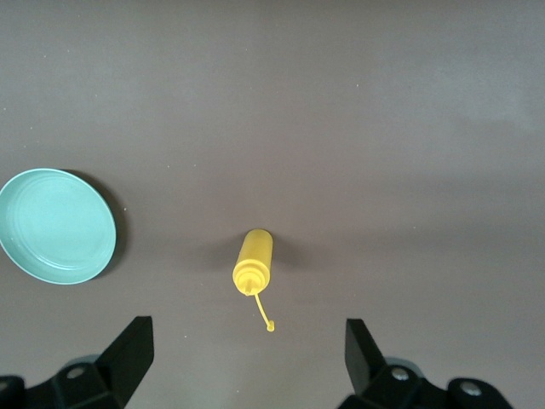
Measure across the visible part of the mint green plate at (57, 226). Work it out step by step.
True size ≈ 19.7 cm
Edges: (57, 169), (57, 283)
Size in the image = 283 − 169 = 114 px
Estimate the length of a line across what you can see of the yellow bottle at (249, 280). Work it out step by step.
True size ≈ 4.5 cm
Edges: (233, 280), (269, 280)
Size in the image = 269 − 233 = 36 px
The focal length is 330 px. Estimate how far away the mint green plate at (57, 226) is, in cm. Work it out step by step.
Distance from the camera = focal length × true size / size in the image = 330 × 19.7 / 114 = 57.0 cm
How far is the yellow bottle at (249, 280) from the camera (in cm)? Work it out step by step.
Distance from the camera = focal length × true size / size in the image = 330 × 4.5 / 36 = 41.2 cm
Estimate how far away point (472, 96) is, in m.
0.49
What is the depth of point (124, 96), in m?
0.50
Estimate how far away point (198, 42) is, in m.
0.48
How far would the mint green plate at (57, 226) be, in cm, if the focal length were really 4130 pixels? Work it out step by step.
Distance from the camera = focal length × true size / size in the image = 4130 × 19.7 / 114 = 713.7 cm
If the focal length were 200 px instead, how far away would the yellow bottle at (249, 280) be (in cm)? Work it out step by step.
Distance from the camera = focal length × true size / size in the image = 200 × 4.5 / 36 = 25.0 cm
